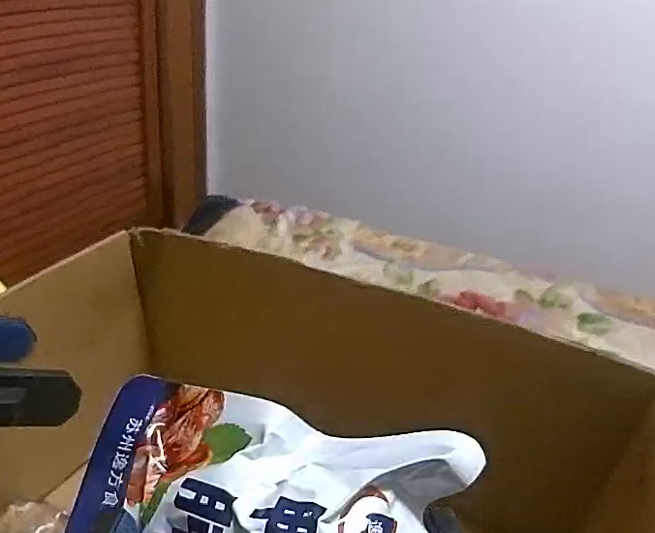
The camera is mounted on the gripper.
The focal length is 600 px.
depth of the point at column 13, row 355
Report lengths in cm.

I'd estimate 20.9 centimetres.

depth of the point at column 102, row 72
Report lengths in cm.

I'd estimate 107.0 centimetres.

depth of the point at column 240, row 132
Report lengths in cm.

I'd estimate 229.6 centimetres.

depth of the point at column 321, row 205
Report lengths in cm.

I'd estimate 228.1 centimetres.

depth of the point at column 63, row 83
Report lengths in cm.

I'd estimate 98.6 centimetres.

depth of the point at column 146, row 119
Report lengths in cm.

I'd estimate 122.4 centimetres.

